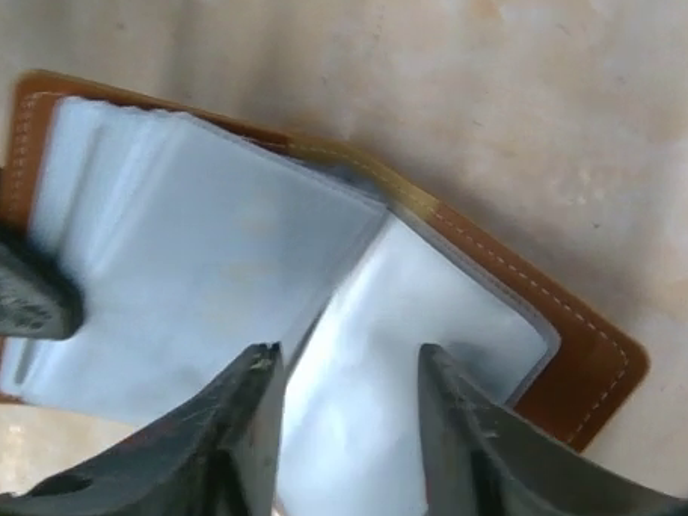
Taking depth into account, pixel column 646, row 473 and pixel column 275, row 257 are 3.9 in apart.
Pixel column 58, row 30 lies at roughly 8.9 in from the camera.
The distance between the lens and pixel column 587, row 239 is 5.9 in.
